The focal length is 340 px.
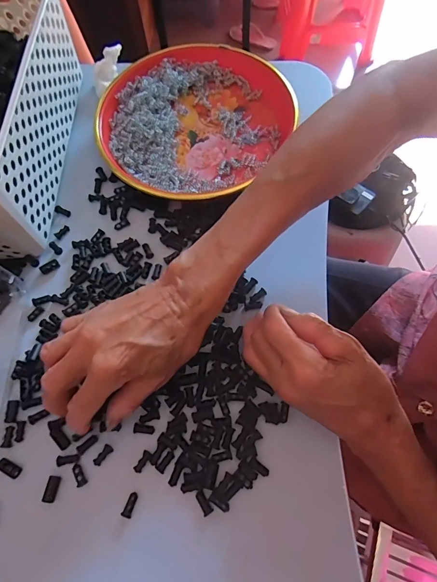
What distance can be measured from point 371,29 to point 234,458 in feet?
5.85

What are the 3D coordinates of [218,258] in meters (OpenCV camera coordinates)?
(0.000, -0.023, 0.252)

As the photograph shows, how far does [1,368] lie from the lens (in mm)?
302

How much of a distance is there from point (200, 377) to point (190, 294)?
0.286 feet

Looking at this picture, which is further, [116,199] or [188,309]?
[116,199]

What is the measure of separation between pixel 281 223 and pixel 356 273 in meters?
0.27

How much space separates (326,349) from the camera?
252 mm

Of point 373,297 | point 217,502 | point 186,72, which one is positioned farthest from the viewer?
point 373,297

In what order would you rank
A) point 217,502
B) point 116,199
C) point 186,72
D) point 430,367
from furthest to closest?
point 186,72 → point 116,199 → point 430,367 → point 217,502

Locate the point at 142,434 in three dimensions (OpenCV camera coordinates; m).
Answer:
(-0.062, 0.117, 0.280)

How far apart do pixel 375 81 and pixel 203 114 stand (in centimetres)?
21.6

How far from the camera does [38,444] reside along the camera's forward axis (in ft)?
0.92

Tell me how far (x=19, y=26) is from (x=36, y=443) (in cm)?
46.3

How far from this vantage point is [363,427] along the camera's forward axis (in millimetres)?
241

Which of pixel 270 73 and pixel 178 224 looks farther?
pixel 270 73

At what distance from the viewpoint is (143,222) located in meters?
0.36

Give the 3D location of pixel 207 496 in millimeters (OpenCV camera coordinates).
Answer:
(-9, 154, 259)

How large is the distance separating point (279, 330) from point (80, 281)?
0.661ft

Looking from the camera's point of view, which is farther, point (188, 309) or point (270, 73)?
point (270, 73)

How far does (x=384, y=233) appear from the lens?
2.602 ft

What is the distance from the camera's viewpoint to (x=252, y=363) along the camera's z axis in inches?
10.80

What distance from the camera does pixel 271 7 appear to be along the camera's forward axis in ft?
5.83

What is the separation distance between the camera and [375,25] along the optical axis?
4.640 ft
